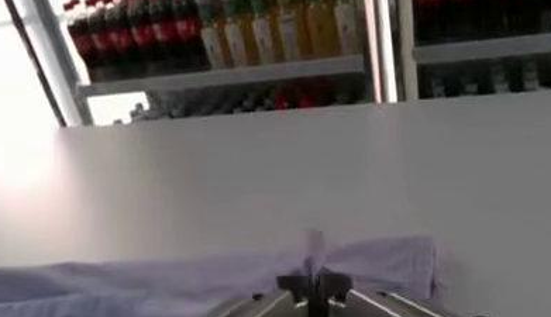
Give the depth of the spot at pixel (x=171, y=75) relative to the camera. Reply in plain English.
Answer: I'd estimate 1305 millimeters.
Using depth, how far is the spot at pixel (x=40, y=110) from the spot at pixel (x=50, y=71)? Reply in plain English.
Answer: approx 269 millimeters
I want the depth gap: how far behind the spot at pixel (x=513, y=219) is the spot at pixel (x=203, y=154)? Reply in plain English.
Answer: Roughly 243 millimeters farther from the camera.
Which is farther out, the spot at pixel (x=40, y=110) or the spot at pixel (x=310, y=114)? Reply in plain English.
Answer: The spot at pixel (x=40, y=110) is the farther one.
